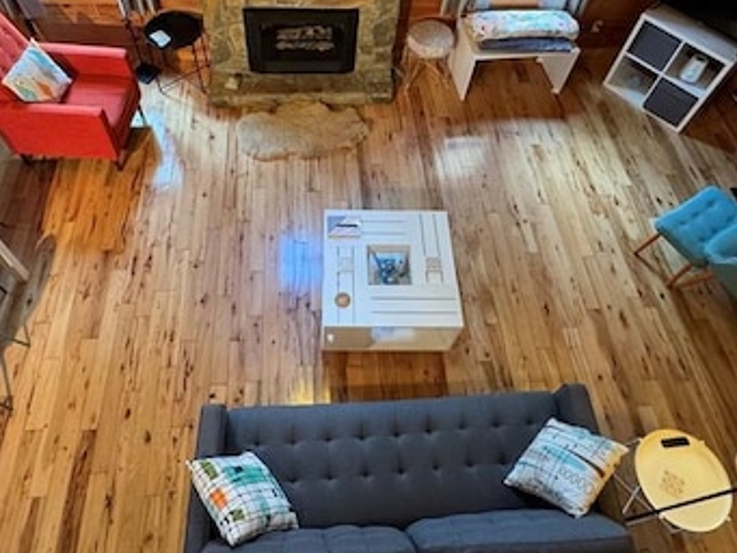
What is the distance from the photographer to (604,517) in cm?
245

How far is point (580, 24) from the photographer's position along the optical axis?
176 inches

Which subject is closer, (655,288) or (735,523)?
(735,523)

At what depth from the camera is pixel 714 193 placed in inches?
134

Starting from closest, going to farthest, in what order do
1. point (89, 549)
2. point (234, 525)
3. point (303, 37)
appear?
point (234, 525) → point (89, 549) → point (303, 37)

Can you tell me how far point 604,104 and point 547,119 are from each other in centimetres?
49

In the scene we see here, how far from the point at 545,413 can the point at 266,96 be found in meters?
2.82

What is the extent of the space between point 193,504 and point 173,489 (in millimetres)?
622

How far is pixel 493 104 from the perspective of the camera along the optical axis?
170 inches

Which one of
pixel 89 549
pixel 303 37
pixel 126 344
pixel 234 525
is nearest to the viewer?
pixel 234 525

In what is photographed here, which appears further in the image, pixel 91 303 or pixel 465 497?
pixel 91 303

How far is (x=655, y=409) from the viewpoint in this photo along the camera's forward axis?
3239 millimetres

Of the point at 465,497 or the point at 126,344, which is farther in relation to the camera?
the point at 126,344

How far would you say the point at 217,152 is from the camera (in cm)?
392

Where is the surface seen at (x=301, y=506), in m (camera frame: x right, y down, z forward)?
(-0.27, 0.89, 2.46)

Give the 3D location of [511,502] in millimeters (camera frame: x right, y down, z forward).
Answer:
(573, 894, 2562)

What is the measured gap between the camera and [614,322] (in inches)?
138

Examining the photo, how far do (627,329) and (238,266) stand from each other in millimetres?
2261

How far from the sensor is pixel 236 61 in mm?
4000

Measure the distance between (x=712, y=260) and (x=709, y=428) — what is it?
87 cm

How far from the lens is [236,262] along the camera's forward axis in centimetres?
350

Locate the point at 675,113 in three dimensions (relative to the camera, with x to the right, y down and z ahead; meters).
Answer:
(2.19, -1.19, 4.22)

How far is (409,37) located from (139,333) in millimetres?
2721
